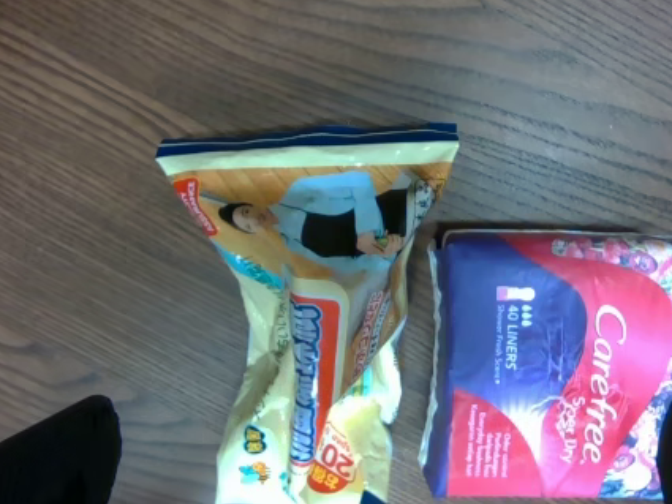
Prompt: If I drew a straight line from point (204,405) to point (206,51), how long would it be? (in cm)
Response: About 20.1cm apart.

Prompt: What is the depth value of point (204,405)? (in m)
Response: About 0.314m from the camera.

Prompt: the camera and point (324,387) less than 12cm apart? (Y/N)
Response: N.

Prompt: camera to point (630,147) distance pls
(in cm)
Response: Somewhere near 25.7cm.

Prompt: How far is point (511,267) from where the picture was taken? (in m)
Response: Approximately 0.223m.

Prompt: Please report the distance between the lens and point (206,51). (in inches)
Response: 10.8in, roughly.

